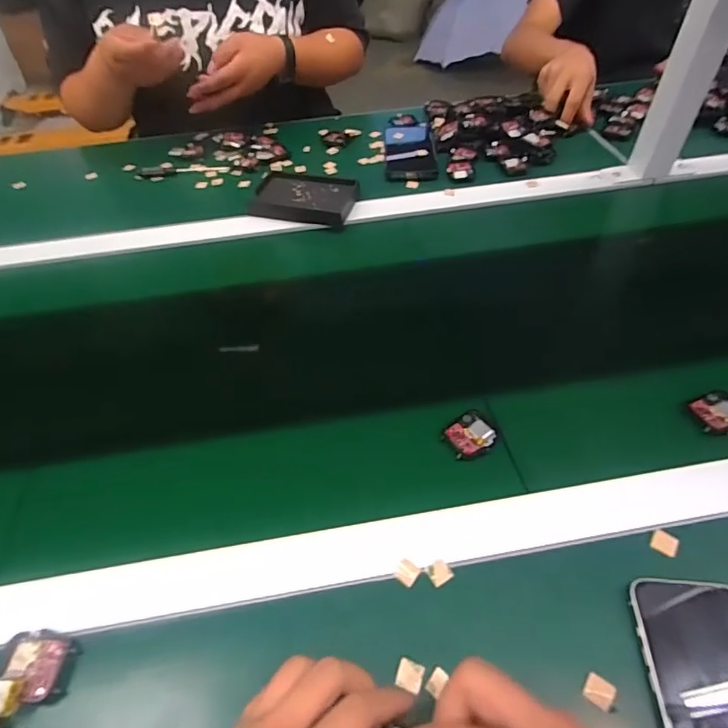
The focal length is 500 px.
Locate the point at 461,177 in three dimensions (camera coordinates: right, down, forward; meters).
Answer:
(0.141, -0.273, 0.717)

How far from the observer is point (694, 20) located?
0.574 m

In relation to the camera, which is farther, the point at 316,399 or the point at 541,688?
the point at 316,399

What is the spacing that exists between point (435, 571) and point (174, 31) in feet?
2.880

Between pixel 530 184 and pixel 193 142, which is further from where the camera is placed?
pixel 193 142

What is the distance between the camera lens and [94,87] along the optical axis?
2.533ft

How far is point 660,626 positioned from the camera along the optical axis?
13.23 inches

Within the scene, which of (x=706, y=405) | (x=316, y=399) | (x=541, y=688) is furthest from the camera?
(x=316, y=399)

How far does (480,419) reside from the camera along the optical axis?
1.472 feet

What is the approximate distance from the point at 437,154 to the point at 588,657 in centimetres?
65.0

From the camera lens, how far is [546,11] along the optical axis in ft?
3.289

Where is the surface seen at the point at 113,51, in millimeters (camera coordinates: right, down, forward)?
(-336, -419, 630)

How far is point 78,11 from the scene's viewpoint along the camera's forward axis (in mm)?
771

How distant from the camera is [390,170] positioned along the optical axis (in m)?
0.737

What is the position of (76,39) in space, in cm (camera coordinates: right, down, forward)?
(-49.2, -55.5, 79.8)

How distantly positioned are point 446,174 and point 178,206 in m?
0.400

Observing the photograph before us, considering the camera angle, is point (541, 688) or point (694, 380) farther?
point (694, 380)

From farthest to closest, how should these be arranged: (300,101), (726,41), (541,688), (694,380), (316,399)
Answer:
(300,101) → (316,399) → (694,380) → (726,41) → (541,688)

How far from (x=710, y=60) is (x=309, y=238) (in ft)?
1.729

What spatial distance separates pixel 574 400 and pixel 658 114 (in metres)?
0.436

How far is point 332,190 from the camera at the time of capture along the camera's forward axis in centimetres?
67.0

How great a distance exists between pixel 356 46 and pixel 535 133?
0.392m

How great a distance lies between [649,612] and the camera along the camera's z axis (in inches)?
13.44
